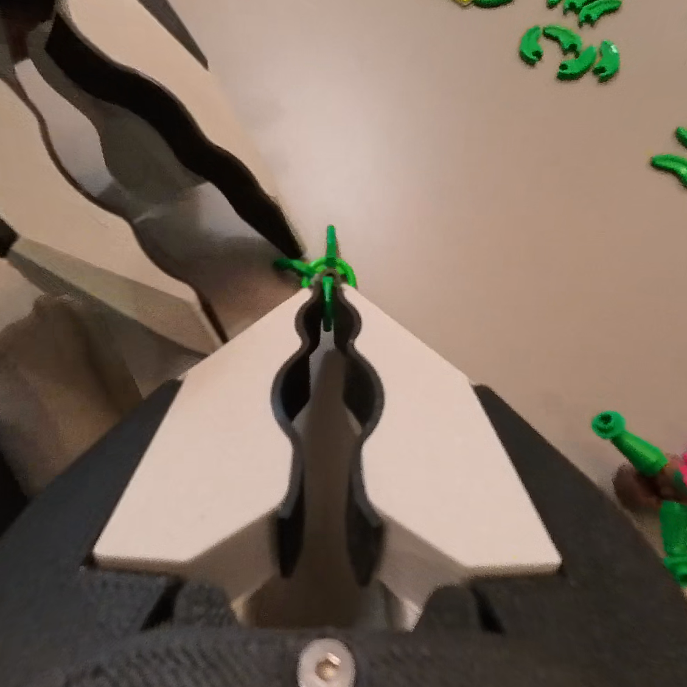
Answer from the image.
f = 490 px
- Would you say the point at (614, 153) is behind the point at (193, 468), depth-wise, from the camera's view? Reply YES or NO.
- YES
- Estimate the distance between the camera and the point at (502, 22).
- 205mm
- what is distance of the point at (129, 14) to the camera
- 136mm
